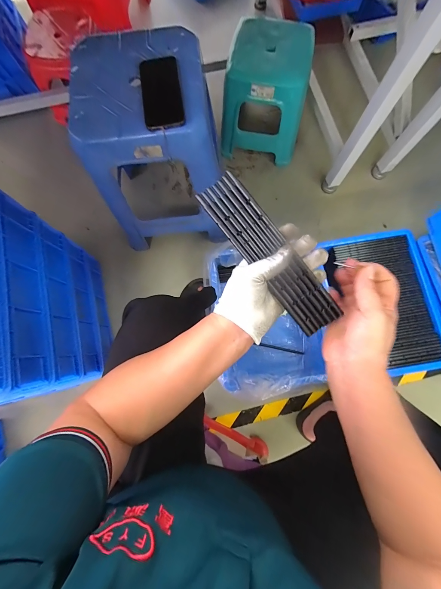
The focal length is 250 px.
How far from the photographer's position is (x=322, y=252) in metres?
0.298

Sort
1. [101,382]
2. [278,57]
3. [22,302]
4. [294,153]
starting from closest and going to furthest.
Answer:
1. [101,382]
2. [22,302]
3. [278,57]
4. [294,153]

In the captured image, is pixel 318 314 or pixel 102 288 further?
pixel 102 288

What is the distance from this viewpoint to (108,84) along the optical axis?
0.496 meters

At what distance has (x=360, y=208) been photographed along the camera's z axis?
2.986ft

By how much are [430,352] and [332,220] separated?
0.519m

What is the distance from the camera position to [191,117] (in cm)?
47.4

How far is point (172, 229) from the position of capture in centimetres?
81.8

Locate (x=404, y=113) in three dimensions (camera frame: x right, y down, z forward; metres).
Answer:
(0.577, -0.567, 0.774)

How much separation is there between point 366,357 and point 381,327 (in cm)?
3.4

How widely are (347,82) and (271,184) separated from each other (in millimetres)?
588

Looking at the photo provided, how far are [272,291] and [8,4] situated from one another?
1437mm

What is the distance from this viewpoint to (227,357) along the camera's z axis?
11.33 inches

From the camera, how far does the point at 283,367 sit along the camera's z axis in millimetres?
782

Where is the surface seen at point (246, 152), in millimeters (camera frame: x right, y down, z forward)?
(99, -546, 950)

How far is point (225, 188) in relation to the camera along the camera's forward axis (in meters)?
0.303

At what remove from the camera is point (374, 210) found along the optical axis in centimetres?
91.1

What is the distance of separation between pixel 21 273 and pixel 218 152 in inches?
25.61

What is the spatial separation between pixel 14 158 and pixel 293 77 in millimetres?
1086

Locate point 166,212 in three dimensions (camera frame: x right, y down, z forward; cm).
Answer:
(-22.0, -33.4, 100.6)

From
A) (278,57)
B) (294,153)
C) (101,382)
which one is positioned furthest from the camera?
(294,153)

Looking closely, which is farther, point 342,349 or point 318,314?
point 318,314

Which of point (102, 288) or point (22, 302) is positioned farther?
point (102, 288)
